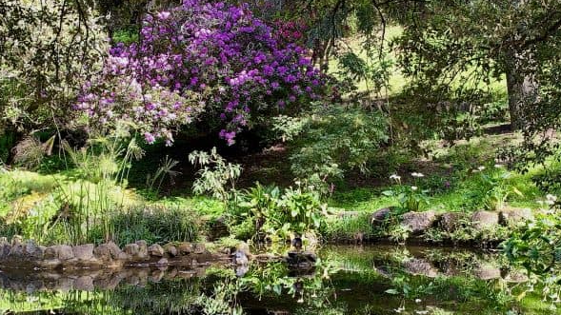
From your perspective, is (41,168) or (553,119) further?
(41,168)

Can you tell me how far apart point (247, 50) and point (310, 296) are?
6404mm

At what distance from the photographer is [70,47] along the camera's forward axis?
427 cm

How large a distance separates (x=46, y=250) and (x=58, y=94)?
87.4 inches

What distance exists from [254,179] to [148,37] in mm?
3177

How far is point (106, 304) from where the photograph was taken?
5704 millimetres

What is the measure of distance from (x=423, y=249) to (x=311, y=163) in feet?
8.44

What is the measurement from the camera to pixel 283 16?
6.34 m

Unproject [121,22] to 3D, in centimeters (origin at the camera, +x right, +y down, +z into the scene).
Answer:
(-107, -91, 463)

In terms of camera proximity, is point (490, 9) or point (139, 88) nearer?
point (490, 9)

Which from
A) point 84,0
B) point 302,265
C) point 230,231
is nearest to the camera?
point 84,0

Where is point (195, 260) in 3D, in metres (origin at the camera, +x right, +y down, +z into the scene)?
(-1.00, 1.22, 8.12)

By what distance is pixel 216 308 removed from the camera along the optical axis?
5.43 meters

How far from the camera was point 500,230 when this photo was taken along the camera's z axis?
8.82m

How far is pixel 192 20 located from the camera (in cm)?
1119

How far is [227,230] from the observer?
9416 mm

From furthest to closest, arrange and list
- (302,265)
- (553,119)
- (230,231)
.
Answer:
(230,231), (302,265), (553,119)

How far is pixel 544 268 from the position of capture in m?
7.35

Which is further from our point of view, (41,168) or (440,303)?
(41,168)

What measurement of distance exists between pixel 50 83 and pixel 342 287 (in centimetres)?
313

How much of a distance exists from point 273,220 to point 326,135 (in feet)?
7.19

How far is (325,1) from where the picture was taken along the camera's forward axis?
4.65m

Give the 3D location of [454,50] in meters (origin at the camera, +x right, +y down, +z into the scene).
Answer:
(1.18, -0.73, 4.84)
